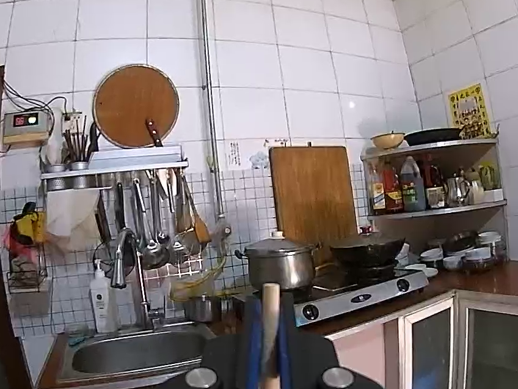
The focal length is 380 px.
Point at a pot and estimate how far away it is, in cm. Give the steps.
Pixel: (281, 264)
Edge pixels: (246, 260), (313, 260)
Apparent size = 313 - 246 = 67 px
Real size ≈ 23.6 cm
Depth = focal length · real size / apparent size = 380 · 23.6 / 67 = 133.9 cm
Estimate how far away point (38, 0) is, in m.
1.318
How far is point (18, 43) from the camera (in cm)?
128.4
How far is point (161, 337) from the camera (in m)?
1.247
